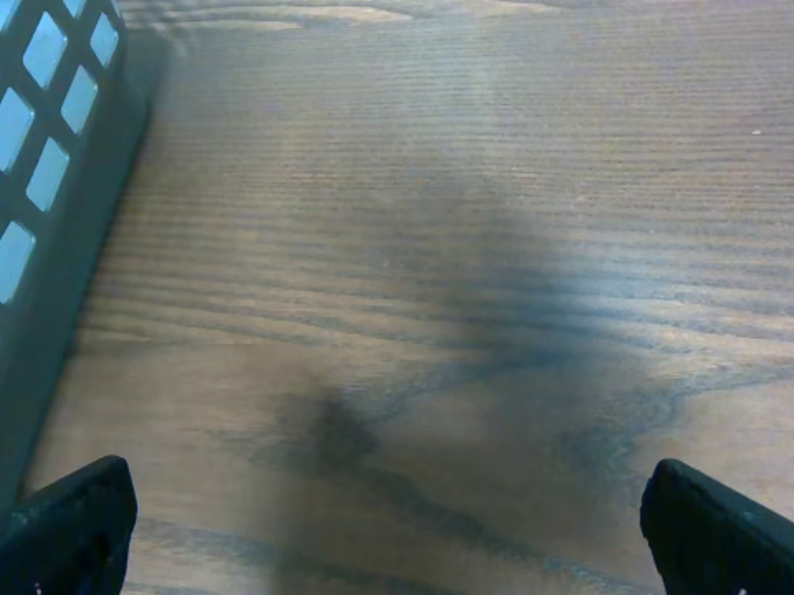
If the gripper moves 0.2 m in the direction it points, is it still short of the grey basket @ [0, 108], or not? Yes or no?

no

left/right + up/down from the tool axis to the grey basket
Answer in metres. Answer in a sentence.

The alignment correction needed for the grey basket in the end effector's frame is 0.117 m to the left and 0.053 m up.

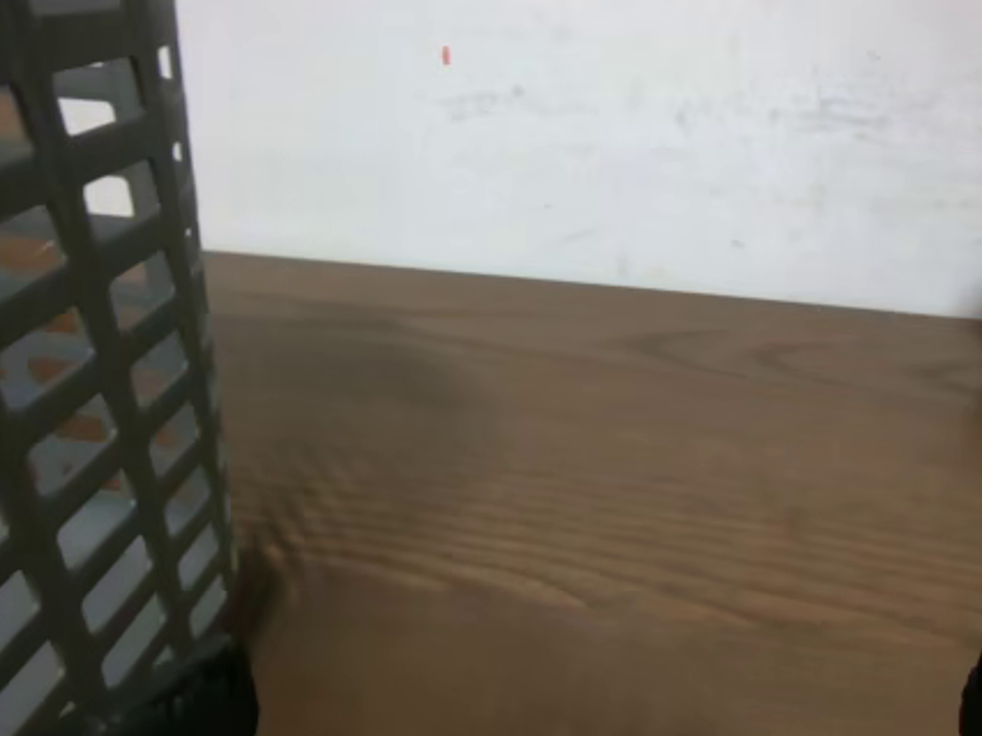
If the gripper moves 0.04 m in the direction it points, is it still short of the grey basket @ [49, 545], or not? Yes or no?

yes

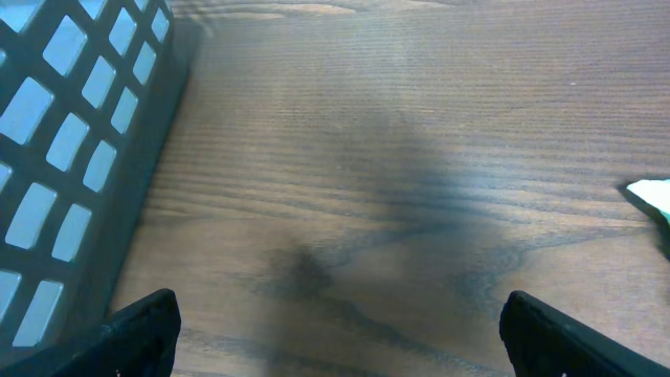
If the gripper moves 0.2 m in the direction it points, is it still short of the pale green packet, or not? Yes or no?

no

